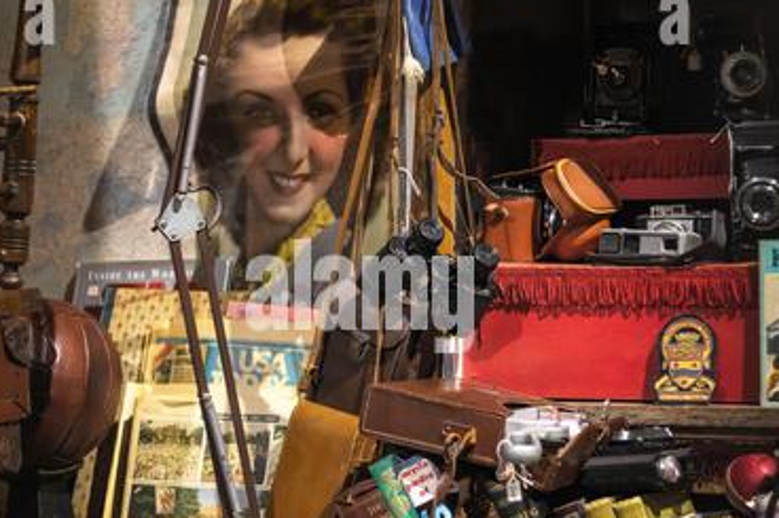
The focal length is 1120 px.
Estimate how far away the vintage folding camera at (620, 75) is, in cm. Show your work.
Edge pixels: (621, 23), (614, 126)
Actual size ≈ 23.3 cm
Apparent size = √((621 - 614)² + (126 - 23)²) = 103 px
Depth = focal length × actual size / apparent size = 1120 × 23.3 / 103 = 253.4 cm
